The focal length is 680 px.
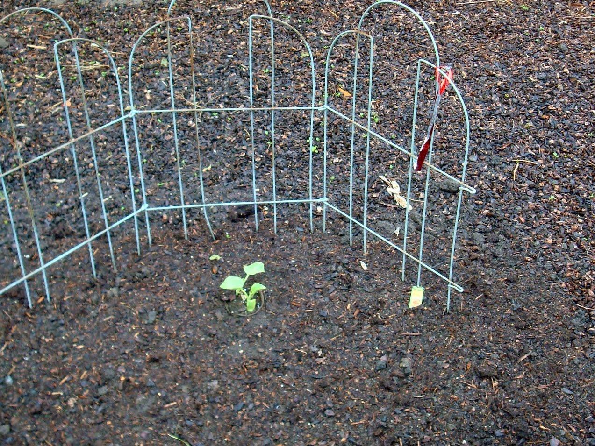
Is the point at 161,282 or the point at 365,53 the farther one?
the point at 365,53

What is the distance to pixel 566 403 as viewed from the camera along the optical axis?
2977 mm

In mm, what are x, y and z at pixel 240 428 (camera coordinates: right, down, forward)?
(-234, 849, 2799)

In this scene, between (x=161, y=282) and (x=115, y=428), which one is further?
(x=161, y=282)

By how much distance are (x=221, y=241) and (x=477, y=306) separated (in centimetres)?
134

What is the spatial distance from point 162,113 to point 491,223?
2.09 metres

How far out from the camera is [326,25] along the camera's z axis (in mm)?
5139

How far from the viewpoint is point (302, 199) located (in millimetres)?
3821

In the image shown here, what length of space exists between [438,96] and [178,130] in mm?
1925

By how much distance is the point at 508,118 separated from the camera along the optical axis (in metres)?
4.54

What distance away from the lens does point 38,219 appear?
3582 mm

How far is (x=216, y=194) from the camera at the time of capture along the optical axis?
3.84 meters

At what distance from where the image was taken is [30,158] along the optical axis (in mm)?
3897

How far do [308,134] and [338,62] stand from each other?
0.89 meters

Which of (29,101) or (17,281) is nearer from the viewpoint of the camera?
(17,281)

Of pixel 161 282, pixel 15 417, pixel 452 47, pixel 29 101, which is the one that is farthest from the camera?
pixel 452 47

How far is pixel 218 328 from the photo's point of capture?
3175 mm

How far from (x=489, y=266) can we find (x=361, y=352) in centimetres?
91

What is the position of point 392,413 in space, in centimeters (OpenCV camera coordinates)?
(40, 81, 289)

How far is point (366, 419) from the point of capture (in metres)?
2.86

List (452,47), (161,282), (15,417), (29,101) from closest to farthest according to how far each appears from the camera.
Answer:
(15,417), (161,282), (29,101), (452,47)

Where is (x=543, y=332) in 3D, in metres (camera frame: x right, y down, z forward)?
(1.16, 0.52, 3.25)

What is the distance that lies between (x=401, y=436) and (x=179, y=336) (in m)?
1.08
